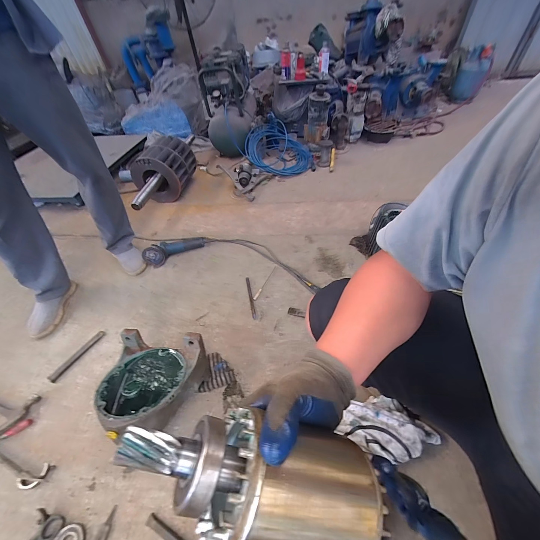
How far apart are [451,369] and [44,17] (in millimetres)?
1191

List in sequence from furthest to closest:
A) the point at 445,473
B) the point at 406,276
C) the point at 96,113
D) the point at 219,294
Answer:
the point at 96,113
the point at 219,294
the point at 445,473
the point at 406,276

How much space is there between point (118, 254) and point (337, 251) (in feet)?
3.31

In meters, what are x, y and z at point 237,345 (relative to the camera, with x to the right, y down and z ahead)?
(-0.116, 0.267, 0.850)

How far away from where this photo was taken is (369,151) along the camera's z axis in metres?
1.49

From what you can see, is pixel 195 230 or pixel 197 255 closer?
pixel 197 255

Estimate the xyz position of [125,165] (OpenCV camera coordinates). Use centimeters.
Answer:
(-107.1, -77.7, 177.5)

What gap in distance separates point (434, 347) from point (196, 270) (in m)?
0.95

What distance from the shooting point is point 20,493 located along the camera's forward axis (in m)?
0.62

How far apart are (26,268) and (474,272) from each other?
1.28m

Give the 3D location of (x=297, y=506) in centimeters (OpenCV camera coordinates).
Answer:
(2.0, 17.7, 18.0)

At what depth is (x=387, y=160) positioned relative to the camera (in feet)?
4.73

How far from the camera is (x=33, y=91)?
64.0cm

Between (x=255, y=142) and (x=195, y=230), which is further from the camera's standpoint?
(x=255, y=142)

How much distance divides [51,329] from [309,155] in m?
1.57

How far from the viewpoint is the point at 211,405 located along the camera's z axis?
729 millimetres

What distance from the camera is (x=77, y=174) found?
2.827 feet

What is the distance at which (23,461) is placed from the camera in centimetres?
67.0

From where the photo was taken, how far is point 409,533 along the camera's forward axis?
190 millimetres

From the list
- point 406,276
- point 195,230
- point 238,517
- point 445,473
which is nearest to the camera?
point 238,517

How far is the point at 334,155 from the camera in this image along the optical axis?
1464mm

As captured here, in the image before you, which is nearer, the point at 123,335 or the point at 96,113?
the point at 123,335

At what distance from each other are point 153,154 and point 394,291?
4.614 feet
